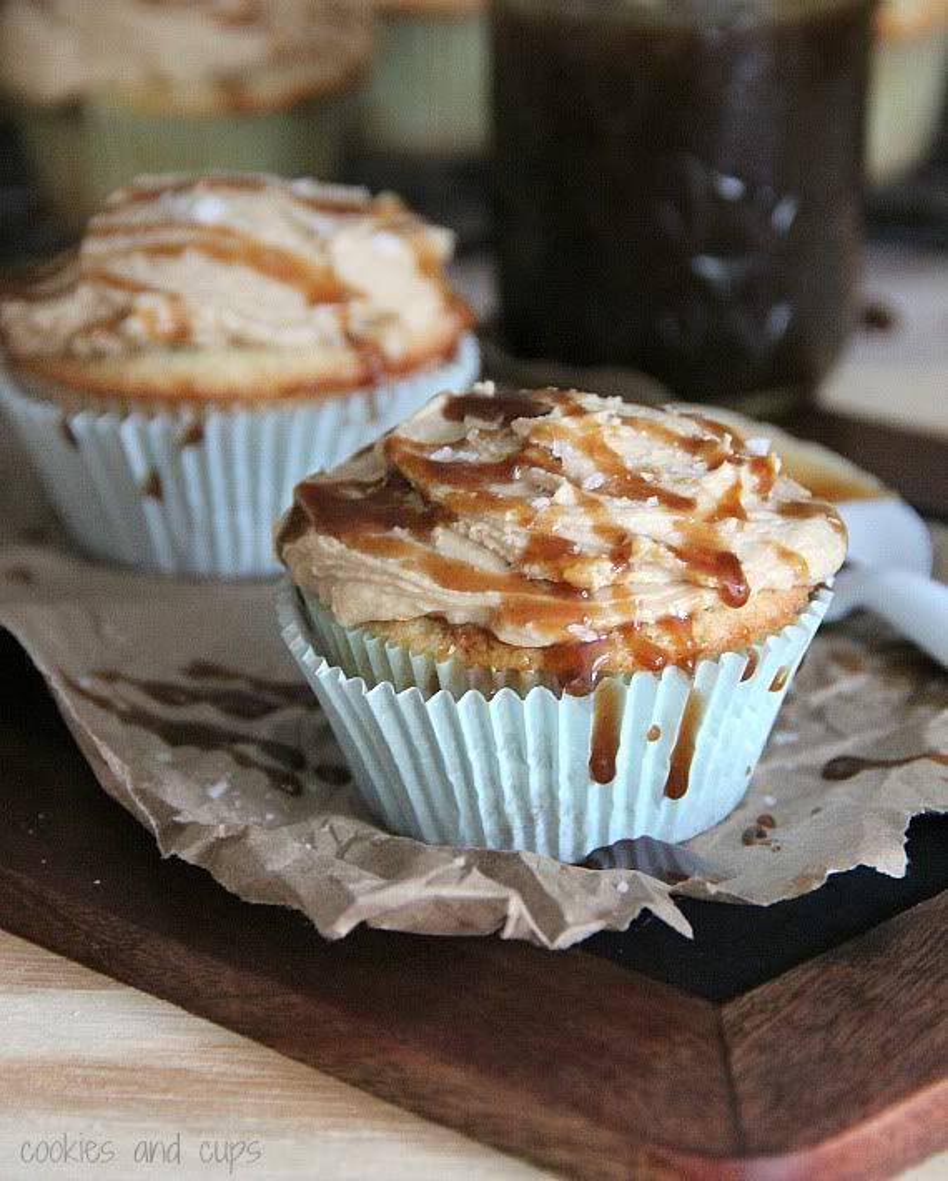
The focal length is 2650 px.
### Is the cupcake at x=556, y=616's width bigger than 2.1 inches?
yep

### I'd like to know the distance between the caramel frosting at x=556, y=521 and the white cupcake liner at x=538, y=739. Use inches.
1.1

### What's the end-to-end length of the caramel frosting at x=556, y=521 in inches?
2.8

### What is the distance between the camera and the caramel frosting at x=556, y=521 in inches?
13.1

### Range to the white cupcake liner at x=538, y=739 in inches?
13.2

